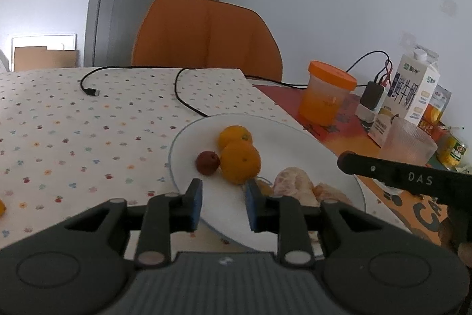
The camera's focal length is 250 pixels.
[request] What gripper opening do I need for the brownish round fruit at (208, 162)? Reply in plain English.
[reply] Around 0.023 m across.
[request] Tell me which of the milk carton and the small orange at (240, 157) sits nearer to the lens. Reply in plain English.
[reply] The small orange is closest.
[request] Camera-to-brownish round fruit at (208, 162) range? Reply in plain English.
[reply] 0.247 m.
